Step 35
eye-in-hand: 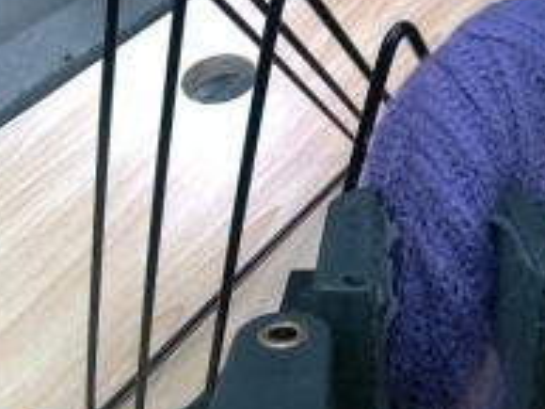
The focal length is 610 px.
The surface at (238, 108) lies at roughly 384 millimeters from the camera.
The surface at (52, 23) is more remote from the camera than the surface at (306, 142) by 1173 millimeters.
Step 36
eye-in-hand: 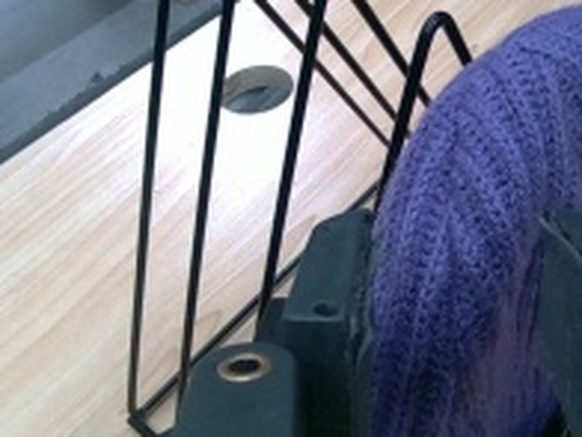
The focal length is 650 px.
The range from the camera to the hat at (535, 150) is 104 millimeters.
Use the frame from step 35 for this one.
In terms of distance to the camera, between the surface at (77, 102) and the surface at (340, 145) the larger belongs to the surface at (77, 102).
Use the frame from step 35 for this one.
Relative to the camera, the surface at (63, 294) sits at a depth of 317 millimeters.
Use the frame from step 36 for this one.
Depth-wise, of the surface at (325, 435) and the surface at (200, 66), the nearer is the surface at (325, 435).
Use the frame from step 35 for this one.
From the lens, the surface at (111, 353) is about 291 millimeters away.
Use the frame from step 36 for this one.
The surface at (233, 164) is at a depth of 381 millimeters.
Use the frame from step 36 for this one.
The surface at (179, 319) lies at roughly 318 millimeters from the camera.
